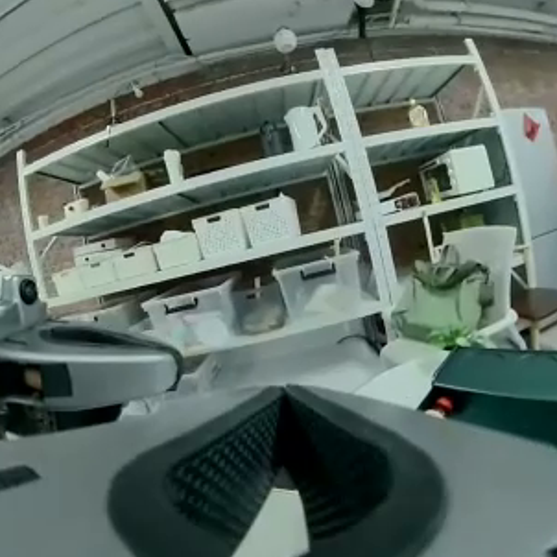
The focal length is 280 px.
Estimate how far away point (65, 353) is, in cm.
12.2
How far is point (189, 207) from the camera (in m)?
1.863
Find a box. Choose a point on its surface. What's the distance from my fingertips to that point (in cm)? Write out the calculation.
Where the fingertips would meet: at (265, 375), depth ≈ 10.7 cm
Box: at (318, 283), depth ≈ 131.6 cm
Forward = object depth - fingertip depth = 131.6 - 10.7 = 120.9 cm
Right of the fingertips ≈ 17.7 cm
Down from the fingertips ≈ 13.3 cm
Straight-line distance = sqrt(forward^2 + right^2 + down^2) = sqrt(120.9^2 + 17.7^2 + 13.3^2) = 122.9 cm
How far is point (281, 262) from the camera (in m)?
1.638
